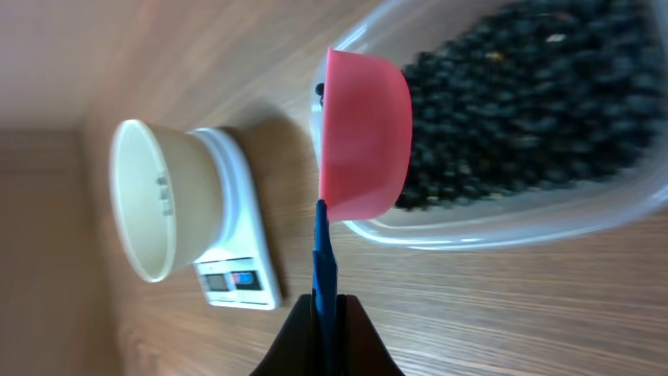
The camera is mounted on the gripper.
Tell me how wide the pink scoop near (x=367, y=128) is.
approx. 0.032 m
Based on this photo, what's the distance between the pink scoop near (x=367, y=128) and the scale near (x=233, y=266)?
approx. 0.322 m
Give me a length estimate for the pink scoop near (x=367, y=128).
approx. 0.062 m
